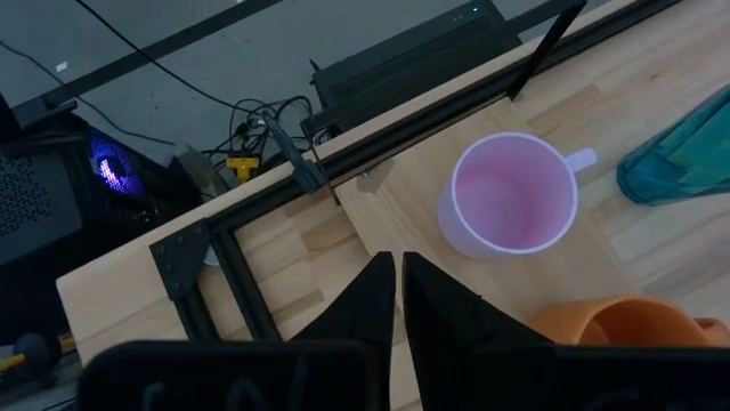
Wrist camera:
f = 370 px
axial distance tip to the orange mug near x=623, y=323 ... 13.6 centimetres
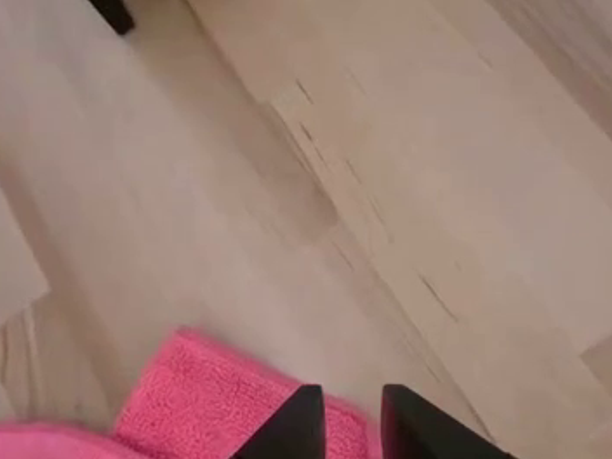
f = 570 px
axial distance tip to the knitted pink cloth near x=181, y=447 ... 11.0 centimetres
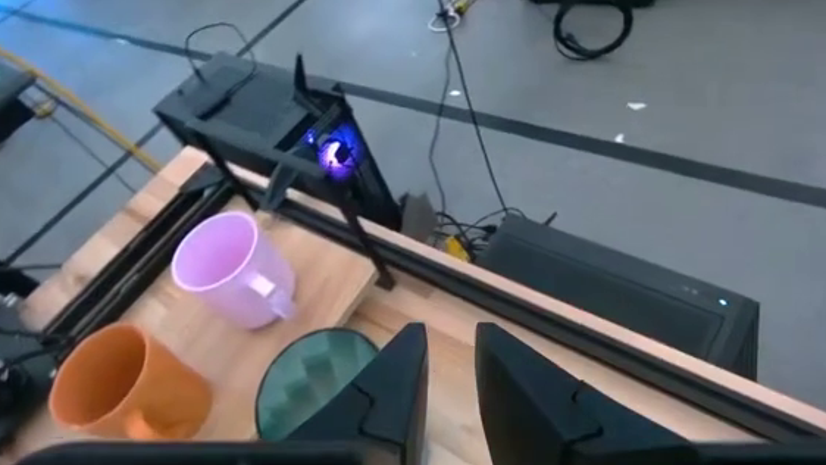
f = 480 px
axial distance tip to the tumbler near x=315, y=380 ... 16.9 centimetres
